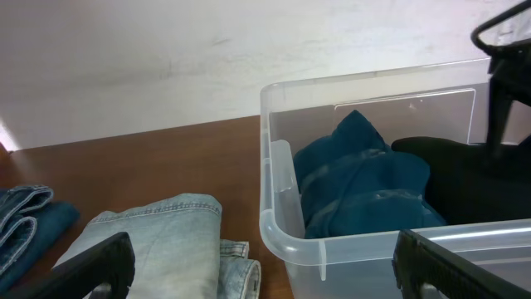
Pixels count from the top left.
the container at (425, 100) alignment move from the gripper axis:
0.22m to the right, then 0.03m down
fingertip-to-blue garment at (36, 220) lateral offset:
0.26m to the left
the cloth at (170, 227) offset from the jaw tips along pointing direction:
0.15m
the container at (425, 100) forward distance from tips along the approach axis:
0.29m
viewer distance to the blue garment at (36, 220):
0.30m
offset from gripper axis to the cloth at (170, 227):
0.10m to the left, then 0.12m down
